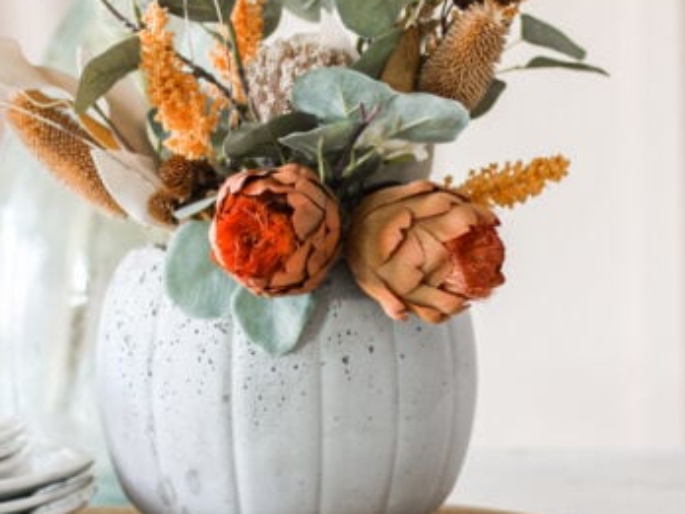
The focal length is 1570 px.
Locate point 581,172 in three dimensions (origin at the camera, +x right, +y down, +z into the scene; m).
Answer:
(0.26, -0.09, 1.73)

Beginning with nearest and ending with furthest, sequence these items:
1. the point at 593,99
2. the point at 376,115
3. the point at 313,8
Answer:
the point at 376,115 → the point at 313,8 → the point at 593,99

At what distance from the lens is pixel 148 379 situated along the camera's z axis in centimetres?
73

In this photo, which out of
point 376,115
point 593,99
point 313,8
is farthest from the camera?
point 593,99

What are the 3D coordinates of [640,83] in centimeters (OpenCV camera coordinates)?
(32, -19, 171)

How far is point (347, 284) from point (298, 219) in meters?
0.07

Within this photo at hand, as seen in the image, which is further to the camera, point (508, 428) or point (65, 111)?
point (508, 428)

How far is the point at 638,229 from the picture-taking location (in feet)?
5.68

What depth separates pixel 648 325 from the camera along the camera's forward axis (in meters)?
1.73

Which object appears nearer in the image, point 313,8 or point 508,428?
point 313,8

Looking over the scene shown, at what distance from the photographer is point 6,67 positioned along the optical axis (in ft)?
2.40

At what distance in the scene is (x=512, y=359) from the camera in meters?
1.77

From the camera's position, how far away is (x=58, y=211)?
90 cm

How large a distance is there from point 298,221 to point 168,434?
14cm

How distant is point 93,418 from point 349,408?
0.85 ft

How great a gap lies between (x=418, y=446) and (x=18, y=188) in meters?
0.33

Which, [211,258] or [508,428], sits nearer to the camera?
[211,258]

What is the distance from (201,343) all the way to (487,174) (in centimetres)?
15

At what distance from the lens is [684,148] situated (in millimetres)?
1709

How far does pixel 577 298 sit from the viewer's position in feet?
5.74

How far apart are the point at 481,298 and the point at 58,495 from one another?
24 cm

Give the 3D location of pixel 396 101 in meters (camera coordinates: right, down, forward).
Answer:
(0.02, -0.06, 0.65)

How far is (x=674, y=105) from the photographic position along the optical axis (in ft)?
5.60
